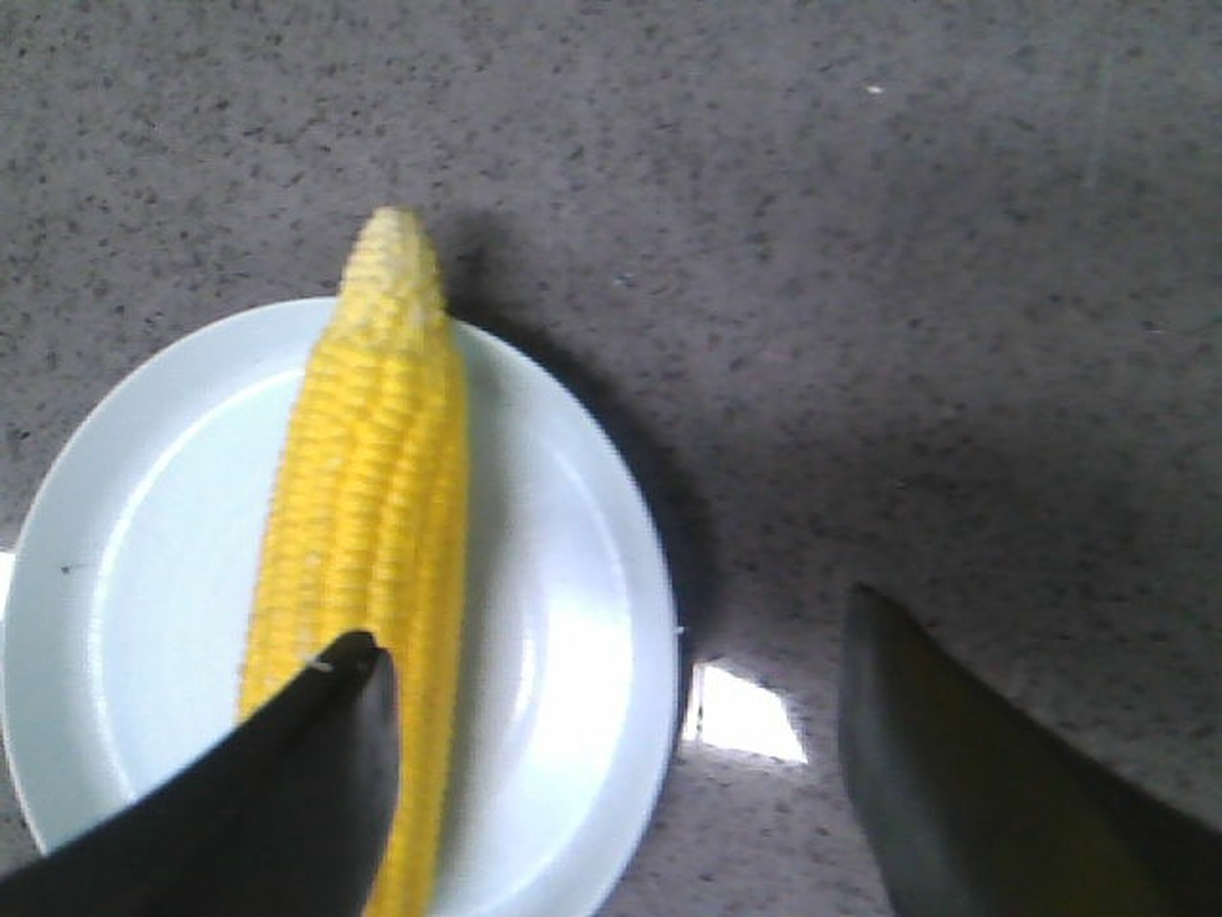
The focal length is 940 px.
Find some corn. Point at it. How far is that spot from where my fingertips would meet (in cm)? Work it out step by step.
Where the fingertips would meet: pixel (629, 694), depth ~ 11.7 cm
Corn: pixel (367, 526), depth ~ 20.2 cm
Forward = object depth - fingertip depth = 20.2 - 11.7 = 8.5 cm
Right of the fingertips ~ -5.4 cm
Down from the fingertips ~ -1.3 cm
Straight-line distance = sqrt(forward**2 + right**2 + down**2) = sqrt(8.5**2 + (-5.4)**2 + (-1.3)**2) = 10.2 cm
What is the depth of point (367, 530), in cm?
20.2
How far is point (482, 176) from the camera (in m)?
0.256
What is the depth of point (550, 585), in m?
0.239
